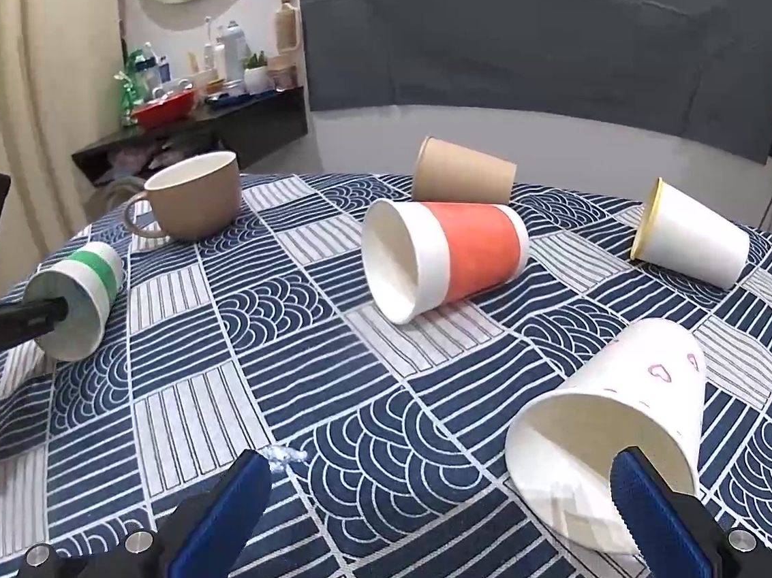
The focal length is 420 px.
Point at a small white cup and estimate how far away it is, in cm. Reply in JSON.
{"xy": [685, 237], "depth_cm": 27.4}
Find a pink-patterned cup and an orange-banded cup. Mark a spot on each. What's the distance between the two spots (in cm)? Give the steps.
Pink-patterned cup: pixel (640, 391), depth ≈ 12.0 cm
Orange-banded cup: pixel (428, 255), depth ≈ 21.8 cm
Gap in the image plane ≈ 9.0 cm
Depth gap = 21.8 − 12.0 = 9.8 cm
Distance = √(gap in the image plane² + depth gap²) = √(9.0² + 9.8²) = 13.3 cm
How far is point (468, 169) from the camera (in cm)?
35.1
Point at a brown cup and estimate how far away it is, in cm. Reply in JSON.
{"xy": [193, 197], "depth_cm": 32.4}
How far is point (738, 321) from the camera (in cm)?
26.3
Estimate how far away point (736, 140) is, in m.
0.723
